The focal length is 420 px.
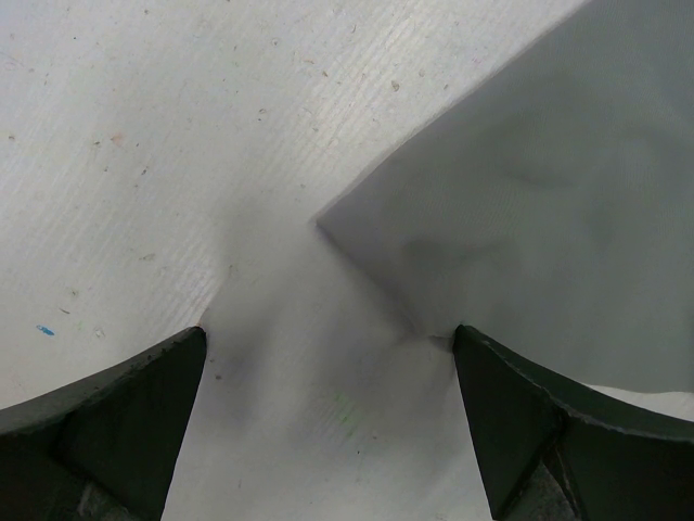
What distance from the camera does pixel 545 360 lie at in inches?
6.06

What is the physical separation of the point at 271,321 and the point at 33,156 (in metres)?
0.097

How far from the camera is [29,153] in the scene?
0.139 m

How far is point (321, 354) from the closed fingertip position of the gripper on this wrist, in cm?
1.0

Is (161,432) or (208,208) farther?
(208,208)

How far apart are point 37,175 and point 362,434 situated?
0.146 m

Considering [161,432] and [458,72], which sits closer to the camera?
[161,432]

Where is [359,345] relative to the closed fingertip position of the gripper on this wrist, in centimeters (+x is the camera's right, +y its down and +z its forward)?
(1.0, 0.5, 0.4)

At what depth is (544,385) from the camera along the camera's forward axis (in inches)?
3.62

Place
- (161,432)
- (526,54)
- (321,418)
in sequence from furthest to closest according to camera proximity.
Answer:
1. (321,418)
2. (526,54)
3. (161,432)

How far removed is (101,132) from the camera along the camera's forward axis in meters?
0.138

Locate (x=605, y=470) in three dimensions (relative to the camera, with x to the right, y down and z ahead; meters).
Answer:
(0.038, 0.031, 0.063)

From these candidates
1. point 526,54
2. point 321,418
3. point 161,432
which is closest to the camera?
point 161,432

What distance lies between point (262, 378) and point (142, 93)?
10.5 cm

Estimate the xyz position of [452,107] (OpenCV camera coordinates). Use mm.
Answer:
(32, -51, 138)

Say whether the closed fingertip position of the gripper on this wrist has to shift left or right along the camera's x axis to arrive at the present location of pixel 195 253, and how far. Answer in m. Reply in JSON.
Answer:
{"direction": "left", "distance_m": 0.047}

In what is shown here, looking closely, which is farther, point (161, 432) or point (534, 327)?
point (534, 327)

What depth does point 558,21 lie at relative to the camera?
0.133 meters

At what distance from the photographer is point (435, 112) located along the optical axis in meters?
0.138

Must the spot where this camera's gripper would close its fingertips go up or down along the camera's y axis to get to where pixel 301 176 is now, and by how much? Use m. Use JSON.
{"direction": "up", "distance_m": 0.054}

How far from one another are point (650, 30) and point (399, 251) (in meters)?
0.106

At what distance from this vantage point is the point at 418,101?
5.42 inches

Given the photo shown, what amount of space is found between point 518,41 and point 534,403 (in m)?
0.112

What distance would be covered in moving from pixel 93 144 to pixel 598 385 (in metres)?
0.197

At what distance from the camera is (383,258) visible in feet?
0.481

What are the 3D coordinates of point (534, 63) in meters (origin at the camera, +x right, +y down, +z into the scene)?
(0.058, -0.065, 0.135)

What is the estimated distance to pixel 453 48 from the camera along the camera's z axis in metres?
0.135
